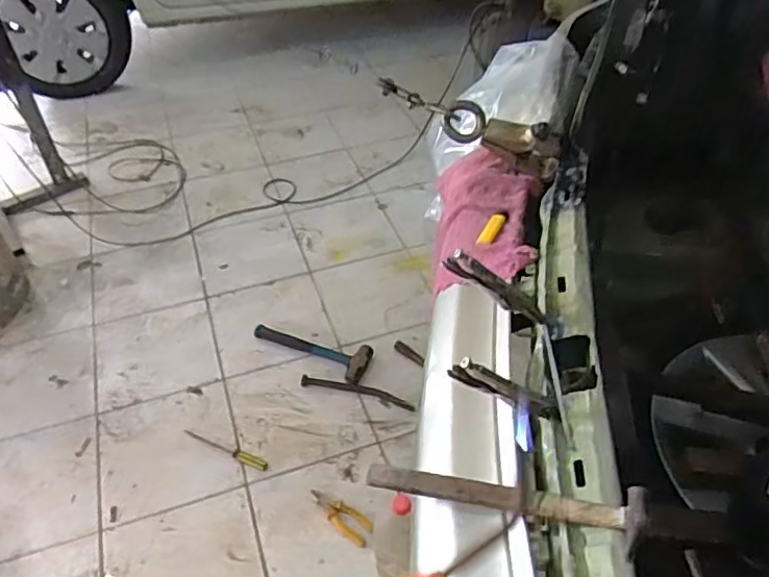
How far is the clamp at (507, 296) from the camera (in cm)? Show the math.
Edges: (449, 256), (558, 328)
Physical span across the line of sight ≈ 15.9 cm
Apparent span = √((558 - 449)² + (328 - 256)²) = 131 px
Focal length ≈ 620 px
Distance from the camera = focal length × physical span / apparent span = 620 × 15.9 / 131 = 75.3 cm
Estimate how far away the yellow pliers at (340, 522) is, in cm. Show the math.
Edges: (310, 490), (370, 533)
Physical span across the line of sight ≈ 15.1 cm
Apparent span = √((370 - 310)² + (533 - 490)²) = 74 px
Distance from the camera = focal length × physical span / apparent span = 620 × 15.1 / 74 = 126.5 cm
